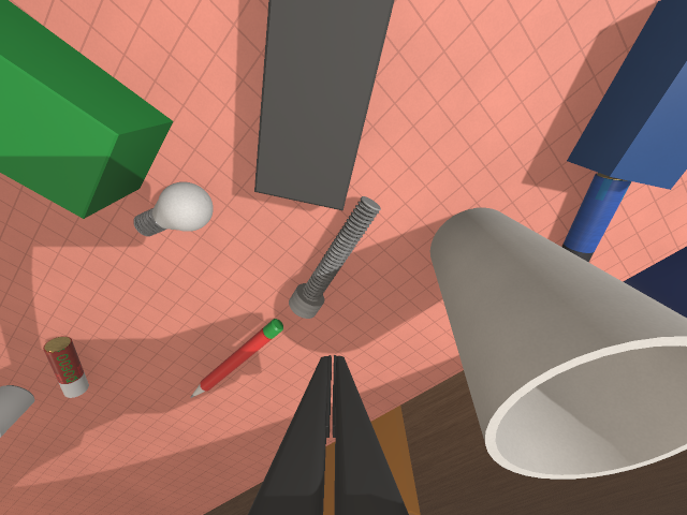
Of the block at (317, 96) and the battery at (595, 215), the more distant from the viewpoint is the battery.
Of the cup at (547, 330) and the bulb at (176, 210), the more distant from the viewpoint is the bulb.
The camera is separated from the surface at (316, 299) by 170 mm.
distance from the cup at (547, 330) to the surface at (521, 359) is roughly 10 mm
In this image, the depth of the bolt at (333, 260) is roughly 156 mm.
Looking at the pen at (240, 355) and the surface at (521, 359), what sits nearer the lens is the surface at (521, 359).
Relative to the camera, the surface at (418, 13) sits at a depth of 115 mm.
